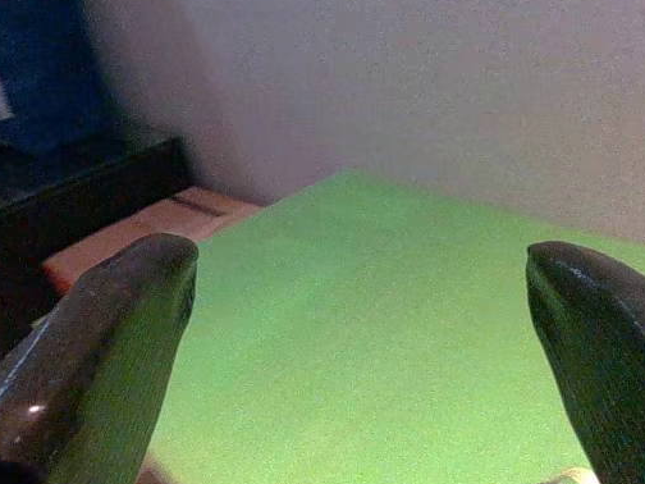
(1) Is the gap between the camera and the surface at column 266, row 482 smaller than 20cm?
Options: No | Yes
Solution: No
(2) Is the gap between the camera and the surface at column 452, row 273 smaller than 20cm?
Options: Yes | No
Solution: No
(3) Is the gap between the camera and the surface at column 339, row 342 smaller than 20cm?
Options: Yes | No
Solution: No
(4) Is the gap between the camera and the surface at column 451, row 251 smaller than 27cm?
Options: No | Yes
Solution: No
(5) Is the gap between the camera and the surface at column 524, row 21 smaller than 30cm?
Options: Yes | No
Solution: No
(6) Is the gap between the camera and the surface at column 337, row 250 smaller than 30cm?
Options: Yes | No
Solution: No
